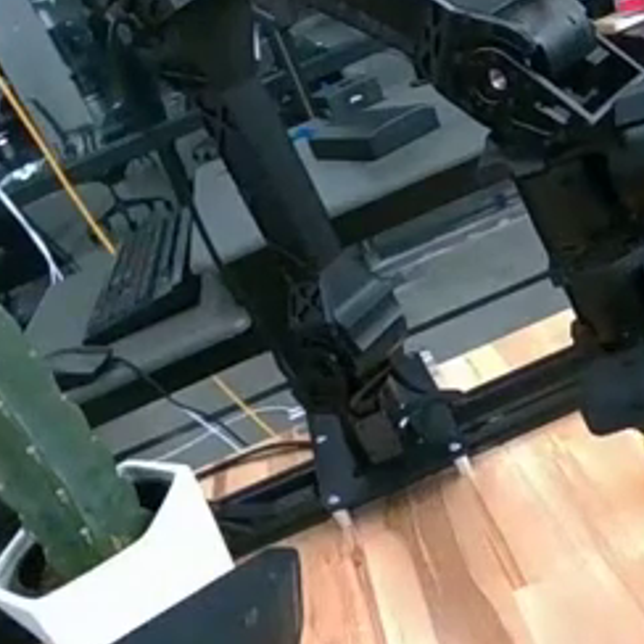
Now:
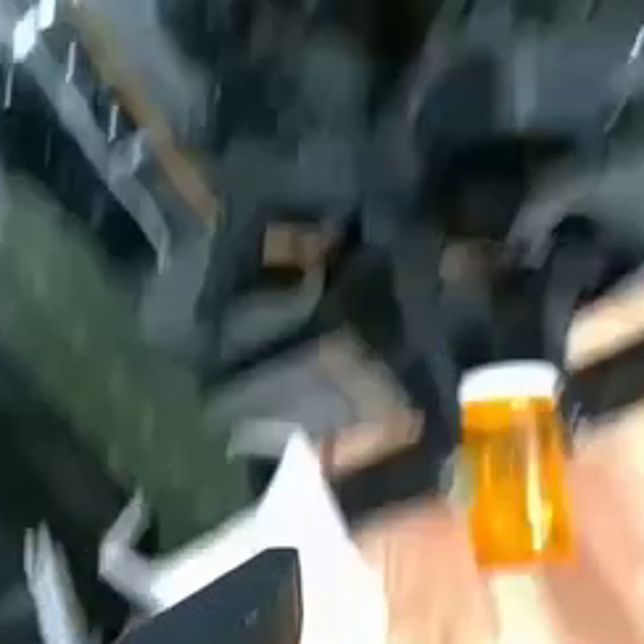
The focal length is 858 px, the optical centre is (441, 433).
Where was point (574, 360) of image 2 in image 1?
[458, 388]
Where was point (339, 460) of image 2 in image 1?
[226, 493]
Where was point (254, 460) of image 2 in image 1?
[142, 481]
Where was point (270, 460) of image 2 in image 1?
[159, 484]
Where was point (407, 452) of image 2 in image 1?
[298, 478]
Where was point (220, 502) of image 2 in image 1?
[106, 526]
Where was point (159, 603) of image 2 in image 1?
[41, 627]
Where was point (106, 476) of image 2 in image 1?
out of view
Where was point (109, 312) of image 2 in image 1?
out of view
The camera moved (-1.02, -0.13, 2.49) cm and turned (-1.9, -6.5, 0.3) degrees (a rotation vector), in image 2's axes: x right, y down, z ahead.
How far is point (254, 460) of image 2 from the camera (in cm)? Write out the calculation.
Same point in image 1: (142, 481)
Lens distortion: small
Without the rotation = (142, 481) rotated by (1.9, 6.5, -0.3) degrees = (248, 453)
Disparity in y = 453 − 460 = -7 px, too small to triangulate
Depth ≈ 55.8 cm
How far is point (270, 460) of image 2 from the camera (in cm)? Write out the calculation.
Same point in image 1: (159, 484)
Lens distortion: small
Without the rotation = (159, 484) rotated by (1.9, 6.5, -0.3) degrees = (264, 456)
Disparity in x = 264 − 270 = -6 px, too small to triangulate
Depth ≈ 55.7 cm
